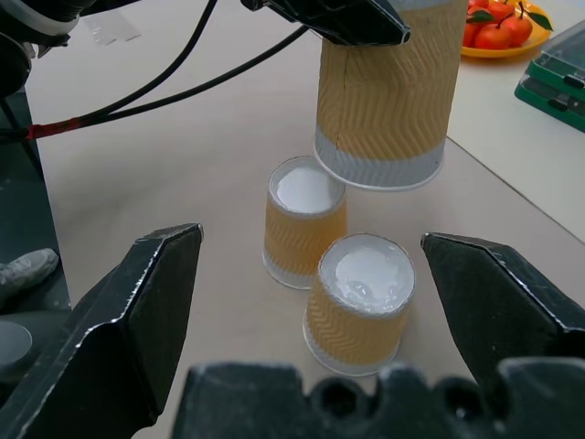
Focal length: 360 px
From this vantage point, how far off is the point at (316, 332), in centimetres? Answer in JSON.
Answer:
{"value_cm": 23.0}
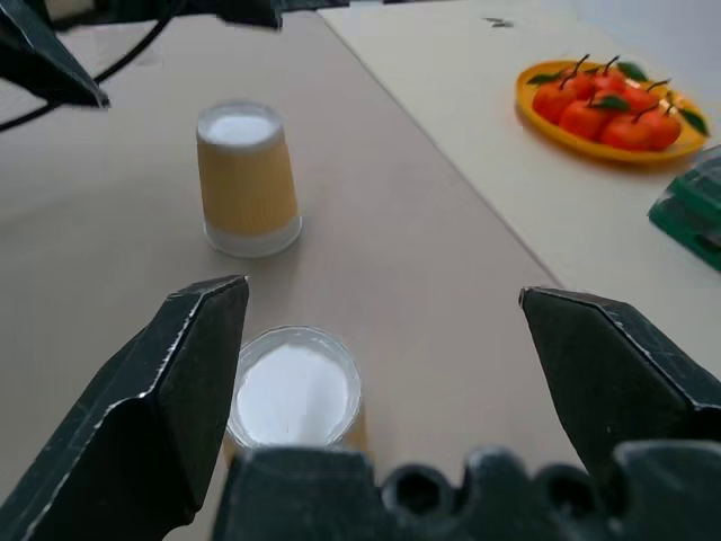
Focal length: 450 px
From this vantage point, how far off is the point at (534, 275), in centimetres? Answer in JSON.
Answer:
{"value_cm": 32.3}
